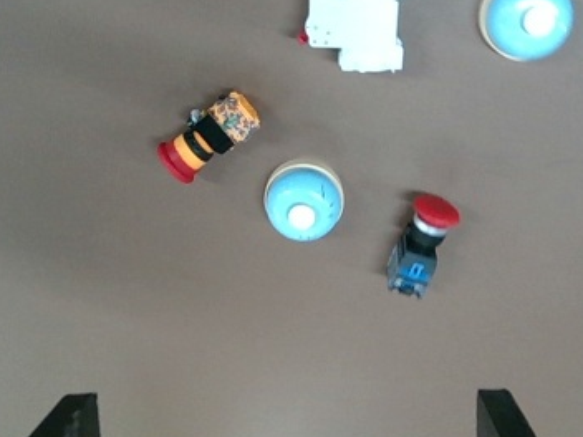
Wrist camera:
Tell me how wide the blue dome bell @ (305, 201) is. Report lengths in inches.
Answer: The blue dome bell @ (305, 201) has a width of 2.4 inches.
